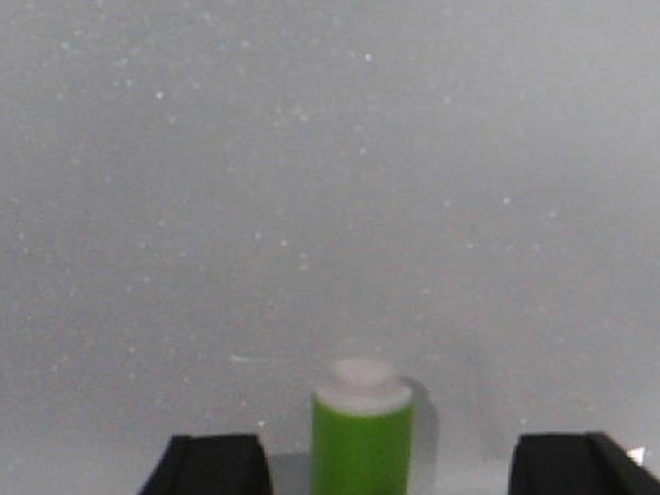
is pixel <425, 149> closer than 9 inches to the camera Yes.
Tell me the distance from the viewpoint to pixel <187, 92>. 5.1 inches.
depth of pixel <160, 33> 5.1 inches.
